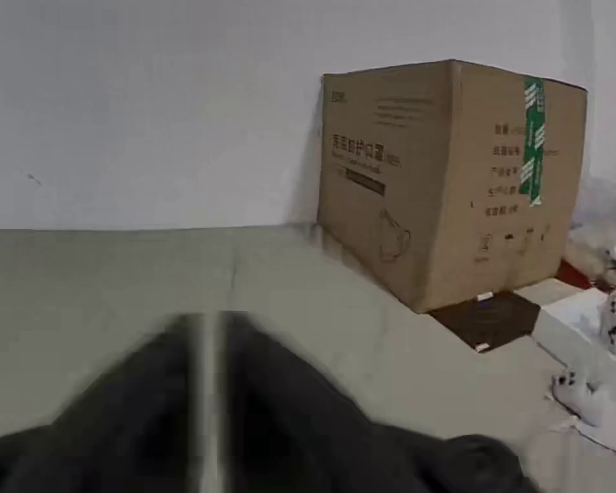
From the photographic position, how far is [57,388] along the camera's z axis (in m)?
0.43

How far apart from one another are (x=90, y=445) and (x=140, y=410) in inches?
0.55

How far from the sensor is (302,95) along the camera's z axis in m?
1.10

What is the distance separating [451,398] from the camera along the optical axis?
525 millimetres

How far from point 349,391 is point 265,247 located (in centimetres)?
56.1

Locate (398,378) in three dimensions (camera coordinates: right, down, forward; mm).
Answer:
(150, 209, 569)

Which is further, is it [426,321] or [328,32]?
[328,32]

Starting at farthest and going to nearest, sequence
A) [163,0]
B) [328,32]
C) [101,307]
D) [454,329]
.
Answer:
[328,32]
[163,0]
[454,329]
[101,307]

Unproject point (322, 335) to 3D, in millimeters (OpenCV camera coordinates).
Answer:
(30, 159, 665)

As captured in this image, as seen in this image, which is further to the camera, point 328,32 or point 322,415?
point 328,32

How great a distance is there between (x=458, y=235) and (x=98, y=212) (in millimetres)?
978

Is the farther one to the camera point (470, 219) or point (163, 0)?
point (163, 0)

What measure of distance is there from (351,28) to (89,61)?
0.84m

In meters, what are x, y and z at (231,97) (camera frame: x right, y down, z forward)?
(-0.219, -0.445, 1.022)

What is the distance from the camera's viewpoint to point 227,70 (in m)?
0.99

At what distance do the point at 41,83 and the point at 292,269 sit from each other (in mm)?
893

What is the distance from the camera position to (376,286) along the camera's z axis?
0.86 meters

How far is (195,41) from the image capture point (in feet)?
3.01

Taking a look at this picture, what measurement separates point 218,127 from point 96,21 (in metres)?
0.50

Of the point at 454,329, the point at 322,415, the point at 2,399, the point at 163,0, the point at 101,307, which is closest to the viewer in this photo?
the point at 322,415

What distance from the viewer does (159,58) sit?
89.9 cm

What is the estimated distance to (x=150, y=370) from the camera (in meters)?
0.08

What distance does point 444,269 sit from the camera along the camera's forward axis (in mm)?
741
